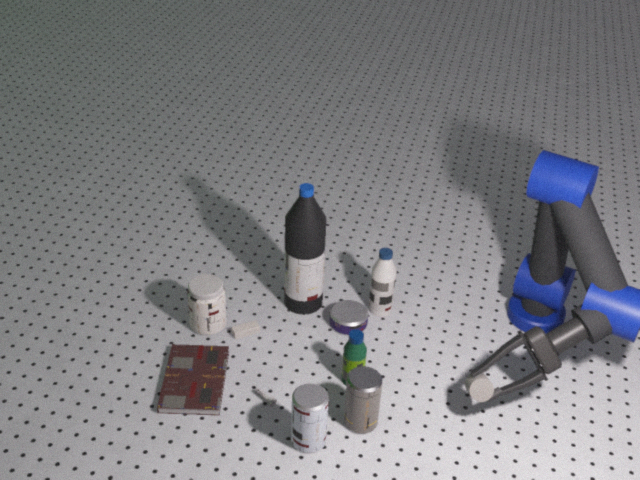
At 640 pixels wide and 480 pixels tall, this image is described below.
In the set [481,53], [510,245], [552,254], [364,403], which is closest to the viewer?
[364,403]

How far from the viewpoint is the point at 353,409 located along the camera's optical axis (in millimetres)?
1475

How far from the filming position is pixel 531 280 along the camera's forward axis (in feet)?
5.574

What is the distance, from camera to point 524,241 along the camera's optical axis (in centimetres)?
203.1

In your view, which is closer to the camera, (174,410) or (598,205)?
(174,410)

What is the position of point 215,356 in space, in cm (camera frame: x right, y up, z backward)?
(-21.6, -24.1, -164.2)

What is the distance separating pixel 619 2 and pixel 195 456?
294.1cm

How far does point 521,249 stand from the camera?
78.87 inches

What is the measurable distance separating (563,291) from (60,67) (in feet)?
6.334

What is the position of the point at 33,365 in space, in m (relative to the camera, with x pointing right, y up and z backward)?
(-0.587, -0.257, -1.626)

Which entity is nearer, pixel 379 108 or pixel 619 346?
pixel 619 346

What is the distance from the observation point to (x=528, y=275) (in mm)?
1703

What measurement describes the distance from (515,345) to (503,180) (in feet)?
2.942

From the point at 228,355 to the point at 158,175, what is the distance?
2.458 ft

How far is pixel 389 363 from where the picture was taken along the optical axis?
1.665 meters

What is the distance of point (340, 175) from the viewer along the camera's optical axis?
2259 millimetres

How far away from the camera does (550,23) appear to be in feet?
10.718
